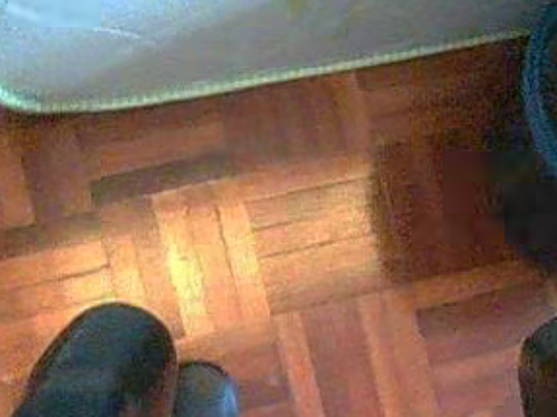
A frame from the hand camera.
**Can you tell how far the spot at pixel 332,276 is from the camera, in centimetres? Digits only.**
65.4

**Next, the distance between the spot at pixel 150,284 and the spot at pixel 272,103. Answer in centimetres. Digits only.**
17.8

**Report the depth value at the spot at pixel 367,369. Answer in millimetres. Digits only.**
647

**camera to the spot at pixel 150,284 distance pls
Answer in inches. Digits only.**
25.1

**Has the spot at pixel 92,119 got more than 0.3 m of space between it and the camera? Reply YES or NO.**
YES.

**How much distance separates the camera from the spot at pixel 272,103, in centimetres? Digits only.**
66.7

